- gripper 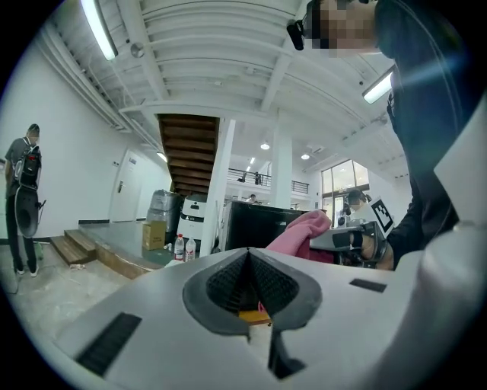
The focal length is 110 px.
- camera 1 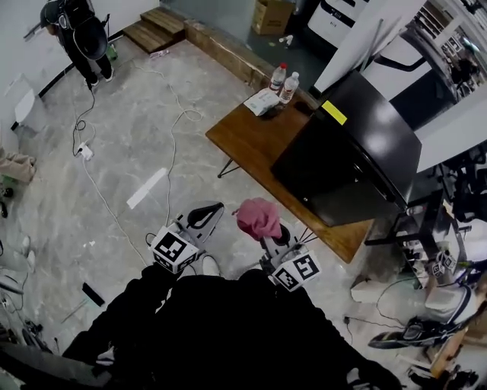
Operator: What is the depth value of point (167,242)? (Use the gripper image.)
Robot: Roughly 1.9 meters.
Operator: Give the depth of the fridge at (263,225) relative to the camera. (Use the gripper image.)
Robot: Roughly 0.5 meters.
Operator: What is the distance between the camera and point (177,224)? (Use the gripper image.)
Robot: Roughly 2.3 meters.
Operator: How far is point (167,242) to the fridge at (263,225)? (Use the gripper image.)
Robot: Roughly 2.3 meters.
